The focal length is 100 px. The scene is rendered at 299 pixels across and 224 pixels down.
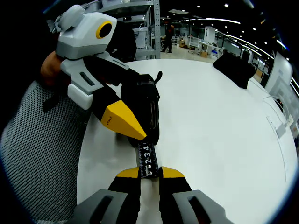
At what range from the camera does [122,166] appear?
0.412 feet

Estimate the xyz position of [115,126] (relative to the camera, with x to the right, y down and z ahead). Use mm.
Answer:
(-39, 10, 108)

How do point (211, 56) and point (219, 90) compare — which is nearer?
point (219, 90)

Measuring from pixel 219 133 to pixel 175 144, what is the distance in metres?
0.09

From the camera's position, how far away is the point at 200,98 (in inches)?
8.18

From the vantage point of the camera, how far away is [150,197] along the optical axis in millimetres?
99

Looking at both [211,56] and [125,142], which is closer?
[125,142]

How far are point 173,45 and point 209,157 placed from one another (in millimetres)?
5432

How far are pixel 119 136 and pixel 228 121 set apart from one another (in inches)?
8.73

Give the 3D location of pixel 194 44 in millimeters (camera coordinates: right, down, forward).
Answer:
(1931, -3185, 3125)

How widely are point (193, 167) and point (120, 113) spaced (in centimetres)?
12.1

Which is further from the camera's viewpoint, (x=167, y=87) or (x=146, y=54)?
(x=146, y=54)

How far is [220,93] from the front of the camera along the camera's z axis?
0.728ft

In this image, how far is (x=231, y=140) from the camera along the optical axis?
0.448ft

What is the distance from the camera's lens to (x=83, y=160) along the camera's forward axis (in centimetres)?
12.8

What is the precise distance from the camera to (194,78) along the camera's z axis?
0.27m

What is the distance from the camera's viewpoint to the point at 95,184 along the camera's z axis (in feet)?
0.34
